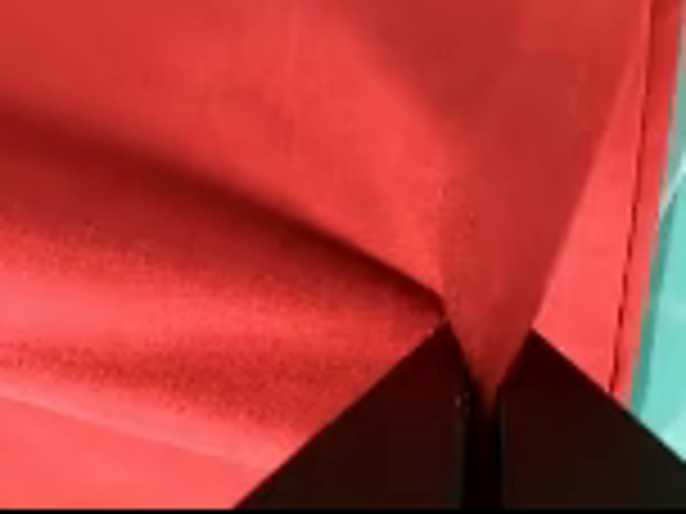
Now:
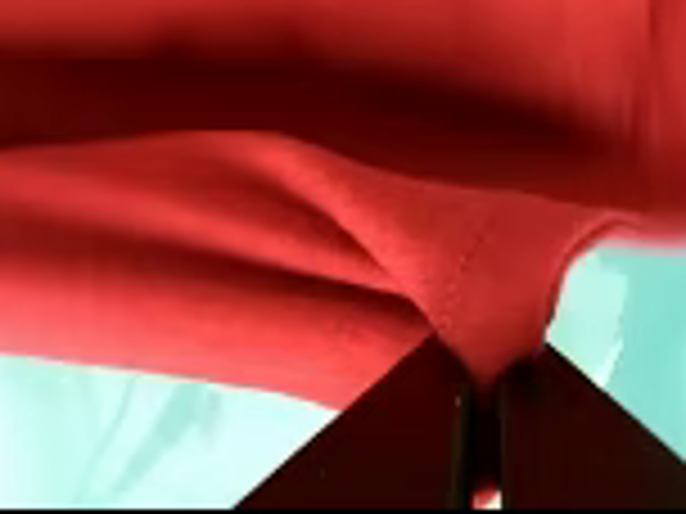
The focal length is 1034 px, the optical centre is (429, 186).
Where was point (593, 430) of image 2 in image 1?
on the gripper
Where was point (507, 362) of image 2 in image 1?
on the gripper
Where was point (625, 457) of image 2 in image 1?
on the gripper
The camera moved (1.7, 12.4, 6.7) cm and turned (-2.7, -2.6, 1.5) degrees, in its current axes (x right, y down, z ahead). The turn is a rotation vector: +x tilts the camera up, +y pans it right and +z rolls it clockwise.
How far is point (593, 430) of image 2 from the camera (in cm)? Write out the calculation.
Match in image 1: it moves with the camera, so can't triangulate
Estimated depth ≈ 11.9 cm
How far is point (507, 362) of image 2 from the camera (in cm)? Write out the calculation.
Match in image 1: it moves with the camera, so can't triangulate
Estimated depth ≈ 14.2 cm
